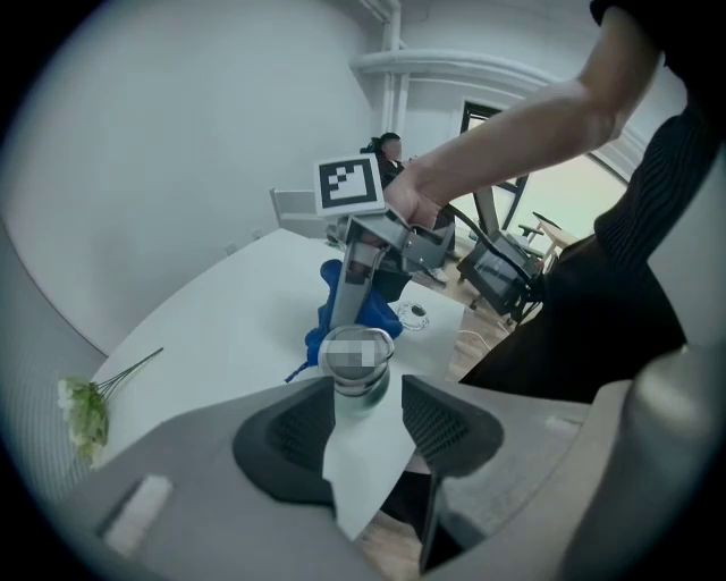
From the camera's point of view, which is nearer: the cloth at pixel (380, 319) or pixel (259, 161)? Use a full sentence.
Of the two, the cloth at pixel (380, 319) and pixel (259, 161), the one nearest the camera is the cloth at pixel (380, 319).
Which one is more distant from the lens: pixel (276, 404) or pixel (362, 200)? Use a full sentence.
Between pixel (276, 404) and pixel (362, 200), the object deeper in the scene is pixel (362, 200).
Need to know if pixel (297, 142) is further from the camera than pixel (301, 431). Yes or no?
yes
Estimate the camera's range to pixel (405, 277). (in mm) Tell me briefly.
Along the camera's viewing axis, pixel (405, 277) is 226 mm out.
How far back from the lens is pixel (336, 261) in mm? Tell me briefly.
Pixel (336, 261) lies at roughly 216 mm from the camera.
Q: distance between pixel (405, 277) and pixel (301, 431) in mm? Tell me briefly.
Going straight from pixel (405, 277) to pixel (301, 431) covers 200 mm.
